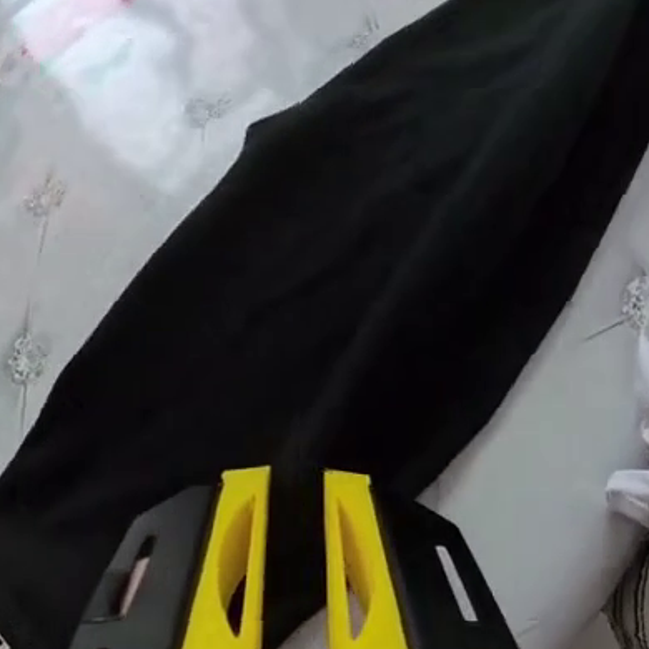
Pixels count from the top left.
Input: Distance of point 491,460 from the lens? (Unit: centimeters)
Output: 20.7
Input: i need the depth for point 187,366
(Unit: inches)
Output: 9.5
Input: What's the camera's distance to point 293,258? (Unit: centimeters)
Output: 25.3
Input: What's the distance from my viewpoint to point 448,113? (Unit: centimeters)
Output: 27.9
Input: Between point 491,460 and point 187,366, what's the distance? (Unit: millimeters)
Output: 161
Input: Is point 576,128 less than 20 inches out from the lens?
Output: Yep
